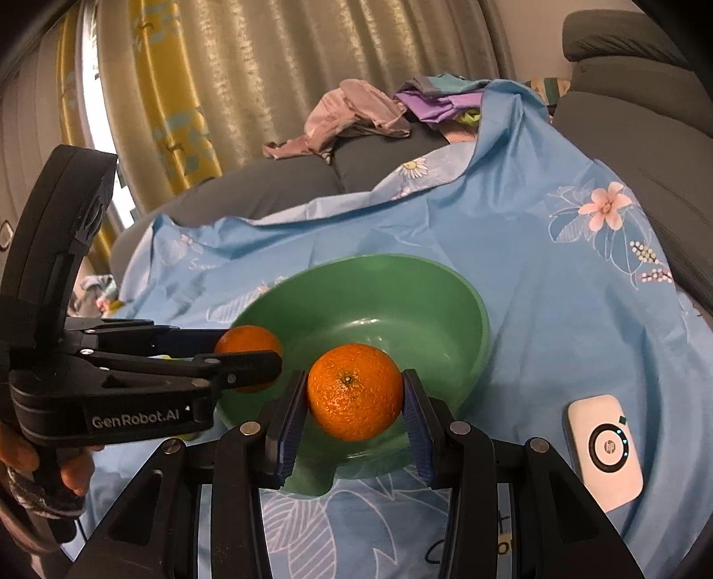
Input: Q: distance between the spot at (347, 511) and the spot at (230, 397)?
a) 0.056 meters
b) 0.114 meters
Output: b
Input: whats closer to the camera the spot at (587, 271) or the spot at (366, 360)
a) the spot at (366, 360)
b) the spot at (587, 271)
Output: a
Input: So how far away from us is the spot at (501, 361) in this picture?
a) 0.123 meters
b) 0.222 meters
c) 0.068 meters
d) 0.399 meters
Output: b
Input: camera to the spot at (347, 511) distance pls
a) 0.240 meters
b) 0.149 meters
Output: b
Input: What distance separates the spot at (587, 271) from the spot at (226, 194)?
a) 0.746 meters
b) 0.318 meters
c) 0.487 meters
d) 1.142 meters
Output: a
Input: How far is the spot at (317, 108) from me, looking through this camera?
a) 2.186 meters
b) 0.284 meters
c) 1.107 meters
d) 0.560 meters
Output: d
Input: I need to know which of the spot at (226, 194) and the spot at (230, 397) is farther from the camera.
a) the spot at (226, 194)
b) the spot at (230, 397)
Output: a
